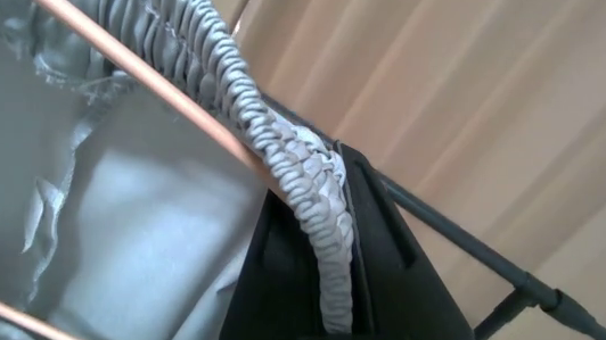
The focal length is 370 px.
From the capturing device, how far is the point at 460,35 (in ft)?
1.662

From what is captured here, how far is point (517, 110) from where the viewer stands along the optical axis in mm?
534

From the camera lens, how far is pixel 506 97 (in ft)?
1.734

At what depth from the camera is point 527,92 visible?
0.521m

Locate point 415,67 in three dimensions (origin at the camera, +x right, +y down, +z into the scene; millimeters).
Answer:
(161, -147, 535)

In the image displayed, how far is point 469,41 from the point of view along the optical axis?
1.664 ft

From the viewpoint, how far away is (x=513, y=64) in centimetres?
50.9

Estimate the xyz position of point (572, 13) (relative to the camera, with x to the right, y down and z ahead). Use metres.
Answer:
(0.340, -0.199, 0.471)

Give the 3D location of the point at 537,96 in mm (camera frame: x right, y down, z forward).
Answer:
(325, -103, 520)

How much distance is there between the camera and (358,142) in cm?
59.9

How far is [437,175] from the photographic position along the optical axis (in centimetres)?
60.0

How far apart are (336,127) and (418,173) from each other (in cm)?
15.2

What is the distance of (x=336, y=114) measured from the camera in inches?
23.10
